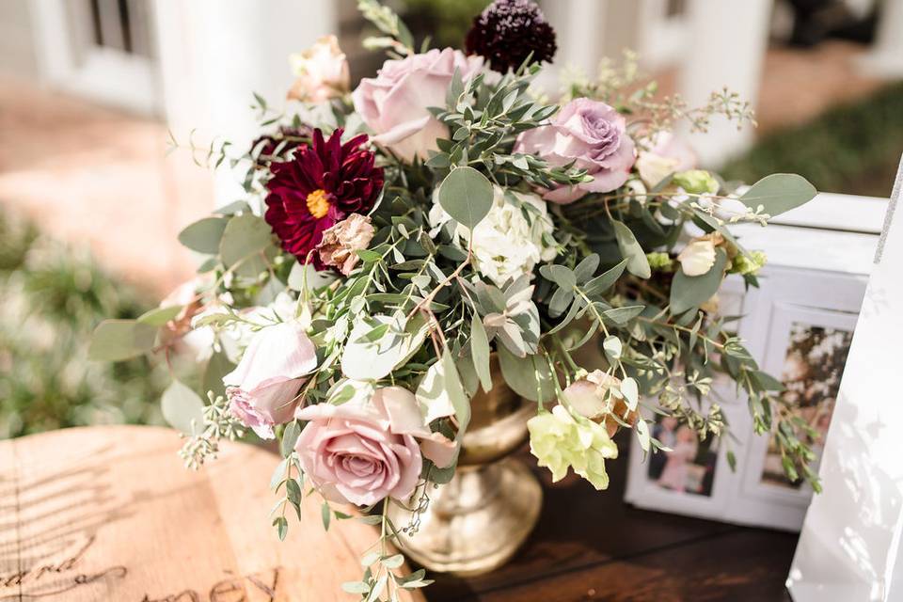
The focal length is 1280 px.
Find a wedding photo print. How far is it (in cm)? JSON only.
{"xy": [809, 388], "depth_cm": 76.2}
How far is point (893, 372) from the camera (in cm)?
66.2
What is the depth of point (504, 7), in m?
0.704
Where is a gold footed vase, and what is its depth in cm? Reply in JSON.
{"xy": [479, 492], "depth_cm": 78.0}
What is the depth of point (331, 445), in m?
0.614
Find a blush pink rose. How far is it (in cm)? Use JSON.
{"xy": [369, 447], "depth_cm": 60.4}
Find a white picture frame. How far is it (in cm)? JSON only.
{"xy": [766, 327], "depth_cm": 75.1}
